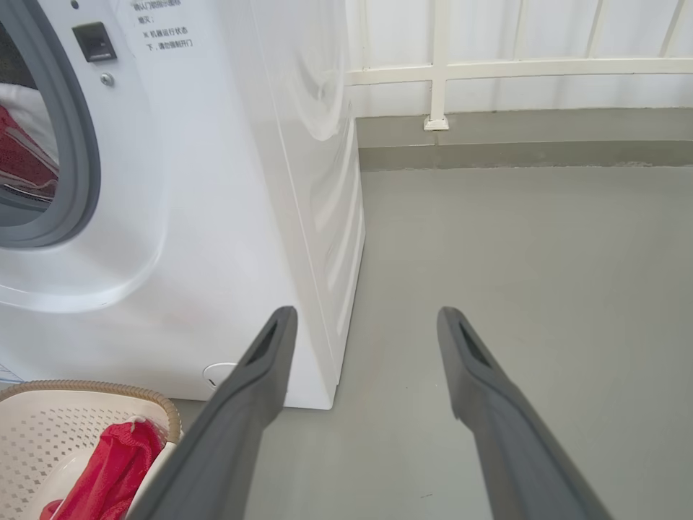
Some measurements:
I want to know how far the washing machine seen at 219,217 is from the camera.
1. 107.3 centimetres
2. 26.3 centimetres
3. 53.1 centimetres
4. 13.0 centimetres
2
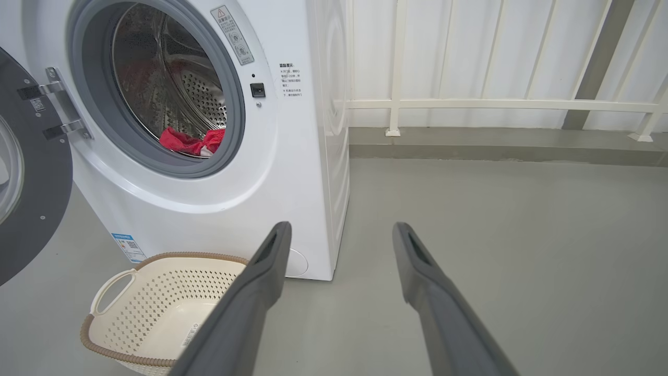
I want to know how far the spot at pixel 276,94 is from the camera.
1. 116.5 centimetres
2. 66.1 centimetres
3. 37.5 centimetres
3
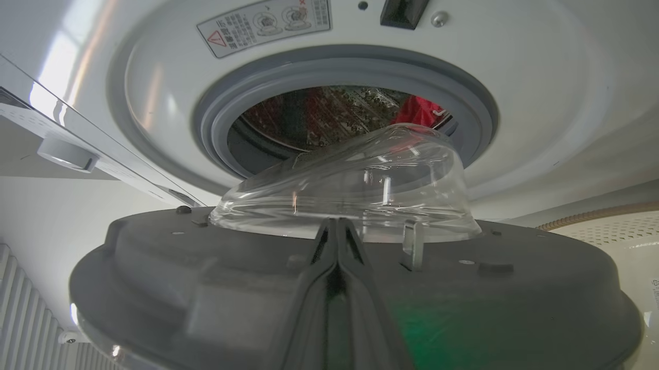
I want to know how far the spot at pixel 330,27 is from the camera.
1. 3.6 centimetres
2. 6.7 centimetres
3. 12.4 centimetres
3
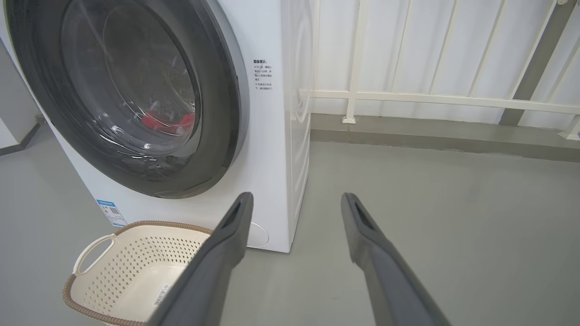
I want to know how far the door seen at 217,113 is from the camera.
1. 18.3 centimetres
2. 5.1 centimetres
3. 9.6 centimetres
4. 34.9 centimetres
4
